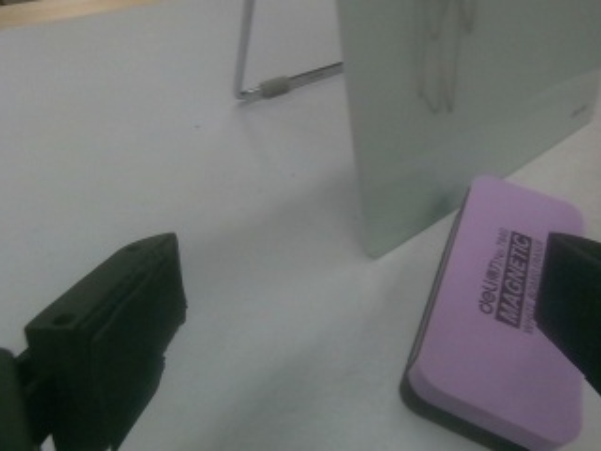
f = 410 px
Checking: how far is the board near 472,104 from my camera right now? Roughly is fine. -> Its depth is about 19cm.
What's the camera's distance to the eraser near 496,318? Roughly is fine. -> About 14cm.
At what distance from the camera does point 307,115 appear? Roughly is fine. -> Point 307,115 sits about 26cm away.
